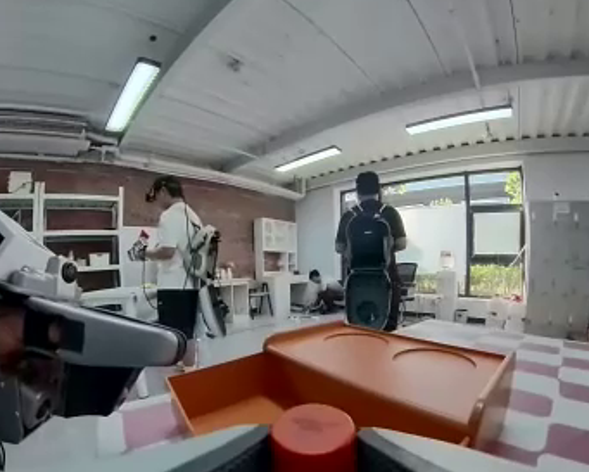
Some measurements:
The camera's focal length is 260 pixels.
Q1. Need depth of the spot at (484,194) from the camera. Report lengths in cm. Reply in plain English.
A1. Relative to the camera, the spot at (484,194) sits at a depth of 378 centimeters.

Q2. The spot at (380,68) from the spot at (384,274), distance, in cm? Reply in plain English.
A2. Straight-line distance, the spot at (380,68) to the spot at (384,274): 212 centimeters.

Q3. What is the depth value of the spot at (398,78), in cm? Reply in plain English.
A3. The picture puts the spot at (398,78) at a depth of 255 centimeters.

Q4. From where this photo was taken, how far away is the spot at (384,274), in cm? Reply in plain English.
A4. Measured from the camera, the spot at (384,274) is 163 centimeters away.

